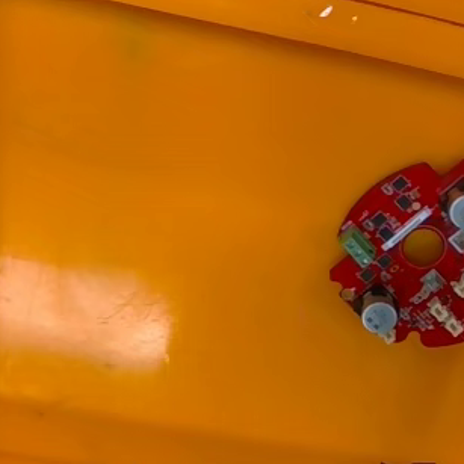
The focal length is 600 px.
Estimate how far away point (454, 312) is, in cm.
28.3
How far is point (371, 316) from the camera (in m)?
0.272
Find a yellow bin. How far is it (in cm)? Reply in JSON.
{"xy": [156, 53], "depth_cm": 24.8}
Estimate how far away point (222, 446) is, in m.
0.340
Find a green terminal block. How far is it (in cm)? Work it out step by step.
Pixel: (352, 241)
Edges: (344, 231), (371, 261)
Apparent size = sqrt((371 - 344)^2 + (261 - 231)^2) = 40 px
Actual size ≈ 1.8 cm
Distance = focal length * actual size / apparent size = 600 * 1.8 / 40 = 27.0 cm
